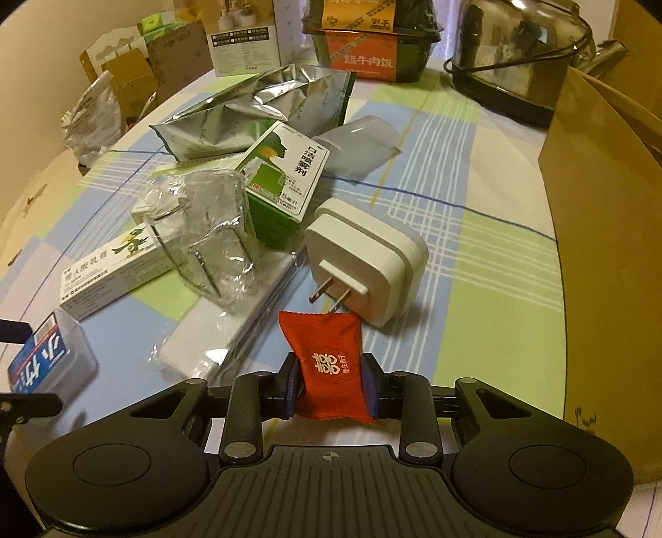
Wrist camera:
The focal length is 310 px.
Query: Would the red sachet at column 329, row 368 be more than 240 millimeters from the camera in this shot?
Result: No.
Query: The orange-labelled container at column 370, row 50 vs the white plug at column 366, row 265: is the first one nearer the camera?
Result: No.
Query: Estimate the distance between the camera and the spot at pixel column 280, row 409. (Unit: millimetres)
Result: 91
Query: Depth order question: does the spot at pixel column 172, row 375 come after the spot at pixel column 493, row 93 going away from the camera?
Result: No.
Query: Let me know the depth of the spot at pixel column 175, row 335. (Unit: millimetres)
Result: 165
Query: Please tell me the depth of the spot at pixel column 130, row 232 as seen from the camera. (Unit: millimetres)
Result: 207
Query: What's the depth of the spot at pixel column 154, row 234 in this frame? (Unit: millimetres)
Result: 179
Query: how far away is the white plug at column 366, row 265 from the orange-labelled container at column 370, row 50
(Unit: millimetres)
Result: 379
